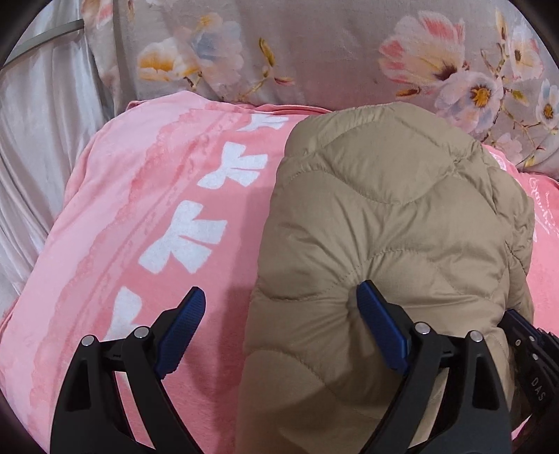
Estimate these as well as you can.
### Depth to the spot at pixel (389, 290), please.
95 millimeters

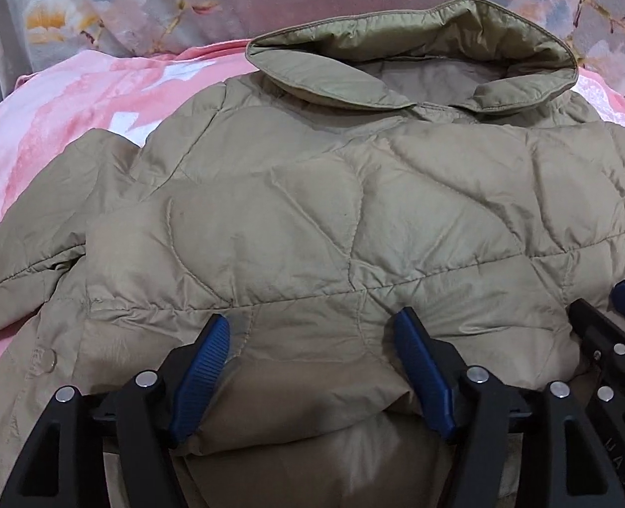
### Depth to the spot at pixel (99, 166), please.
181 millimeters

